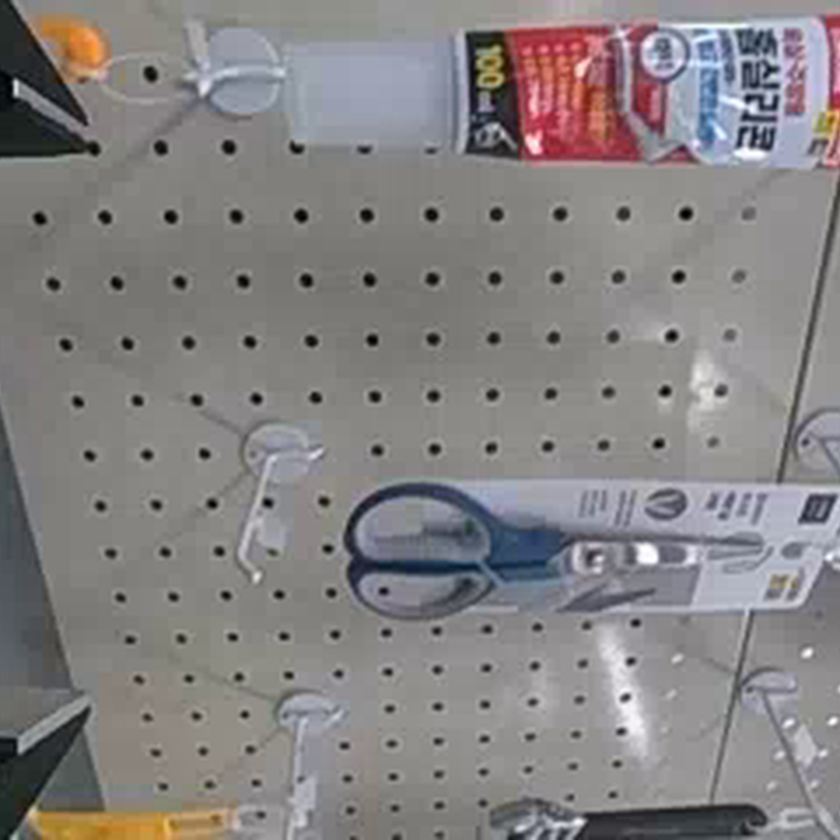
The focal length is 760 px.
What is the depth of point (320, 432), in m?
0.381
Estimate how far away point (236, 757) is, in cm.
46.8
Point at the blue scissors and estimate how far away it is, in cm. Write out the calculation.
Location: (470, 554)
Opposite edges: (348, 551), (698, 551)
Apparent span = 698 - 348 = 350 px
Real span ≈ 14.5 cm
Depth = focal length * real span / apparent span = 760 * 14.5 / 350 = 31.5 cm
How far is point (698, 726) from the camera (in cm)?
48.0
